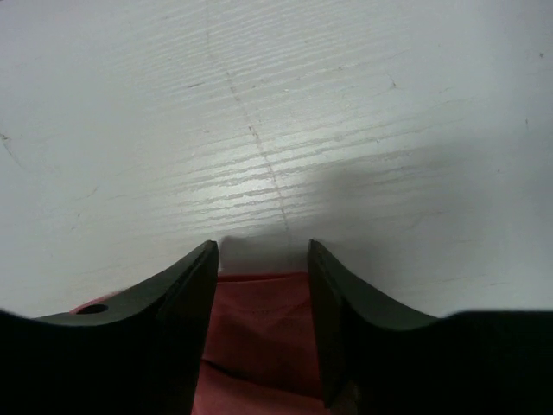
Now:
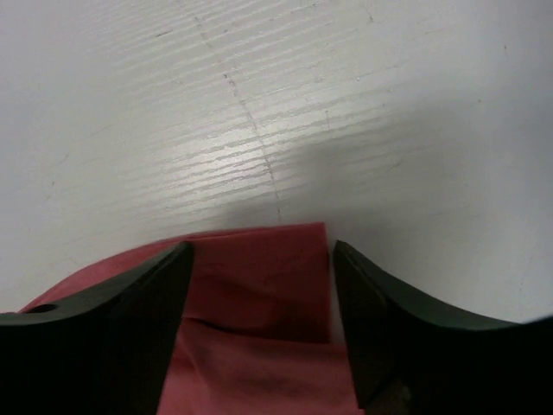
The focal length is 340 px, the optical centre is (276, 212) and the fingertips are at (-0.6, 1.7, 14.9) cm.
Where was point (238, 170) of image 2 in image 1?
[255, 219]
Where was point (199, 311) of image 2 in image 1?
[211, 353]
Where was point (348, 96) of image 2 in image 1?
[367, 156]
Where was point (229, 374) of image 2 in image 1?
out of view
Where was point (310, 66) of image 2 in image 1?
[332, 125]
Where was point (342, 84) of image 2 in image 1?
[361, 144]
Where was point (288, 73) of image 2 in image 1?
[310, 130]
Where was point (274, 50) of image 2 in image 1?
[298, 108]
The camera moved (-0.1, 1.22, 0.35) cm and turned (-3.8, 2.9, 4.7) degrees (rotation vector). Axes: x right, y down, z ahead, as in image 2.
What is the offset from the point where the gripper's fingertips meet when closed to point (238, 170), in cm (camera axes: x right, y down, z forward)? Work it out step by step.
In image 1: (255, 219)
Lens distortion: small
Corrected for the turn = (255, 219) rotated by (3.8, -2.9, -4.7) degrees = (237, 199)
Disparity in y = 199 − 170 = 29 px
Pixels from centre = 199 − 212 = -13 px
Depth = (focal length × move down − pixels from centre × move ahead) ÷ disparity = (340 × 1.22 − (-13) × 0.35) ÷ 29 = (414.8 − (-4.55)) ÷ 29 = 419.35 ÷ 29 = 14.5 cm
Right of the camera = (x − centre x) × depth ÷ focal length = (238 − 276) × 14.5 ÷ 340 = -1.6 cm
Down from the camera = (y − centre y) × depth ÷ focal length = (170 − 212) × 14.5 ÷ 340 = -1.8 cm
From the fingertips = (right, down, depth) − fingertips = (-1.6, -1.8, 14.5) − (-0.6, 1.7, 14.9) = (-1.0, -3.5, -0.4) cm
Between the fingers? no
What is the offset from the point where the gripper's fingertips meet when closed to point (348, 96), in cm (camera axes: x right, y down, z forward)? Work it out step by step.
In image 1: (367, 156)
Lens distortion: small
Corrected for the turn = (367, 156) rotated by (3.8, -2.9, -4.7) degrees = (344, 127)
Disparity in y = 127 − 96 = 31 px
Pixels from centre = 127 − 212 = -85 px
Depth = (focal length × move down − pixels from centre × move ahead) ÷ disparity = (340 × 1.22 − (-85) × 0.35) ÷ 31 = (414.8 − (-29.75)) ÷ 31 = 444.55 ÷ 31 = 14.3 cm
Right of the camera = (x − centre x) × depth ÷ focal length = (348 − 276) × 14.3 ÷ 340 = 3.0 cm
Down from the camera = (y − centre y) × depth ÷ focal length = (96 − 212) × 14.3 ÷ 340 = -4.9 cm
From the fingertips = (right, down, depth) − fingertips = (3.0, -4.9, 14.3) − (-0.6, 1.7, 14.9) = (3.6, -6.6, -0.6) cm
Between the fingers? no
